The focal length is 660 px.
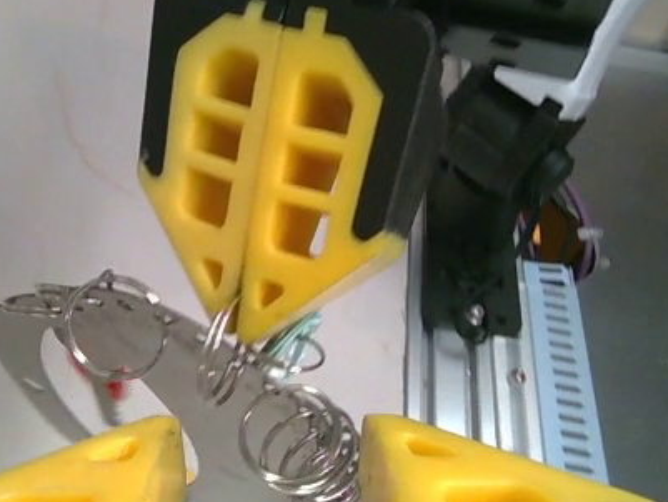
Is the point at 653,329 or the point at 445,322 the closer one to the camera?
the point at 445,322

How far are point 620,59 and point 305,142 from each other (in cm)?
70.1

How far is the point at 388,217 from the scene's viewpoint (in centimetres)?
11.4

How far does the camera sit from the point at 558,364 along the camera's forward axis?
1.581 feet

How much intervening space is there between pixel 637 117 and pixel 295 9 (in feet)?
2.089

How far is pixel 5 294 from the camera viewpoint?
17.31 inches

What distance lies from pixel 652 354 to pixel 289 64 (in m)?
0.469

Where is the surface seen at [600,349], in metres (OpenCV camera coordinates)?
(0.190, 0.070, 0.498)

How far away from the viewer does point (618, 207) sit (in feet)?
1.921

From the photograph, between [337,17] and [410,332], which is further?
[410,332]

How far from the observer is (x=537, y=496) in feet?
0.243

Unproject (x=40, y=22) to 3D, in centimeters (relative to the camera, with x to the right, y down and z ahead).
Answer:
(-29.2, -22.7, 61.1)

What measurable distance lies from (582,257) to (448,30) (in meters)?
0.439

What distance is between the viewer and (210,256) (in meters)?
0.126

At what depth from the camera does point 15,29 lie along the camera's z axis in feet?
1.969

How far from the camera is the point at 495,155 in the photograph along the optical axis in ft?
1.382

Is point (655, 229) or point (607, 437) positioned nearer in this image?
point (607, 437)

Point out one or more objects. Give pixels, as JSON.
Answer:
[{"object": "keyring", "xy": [137, 364]}]
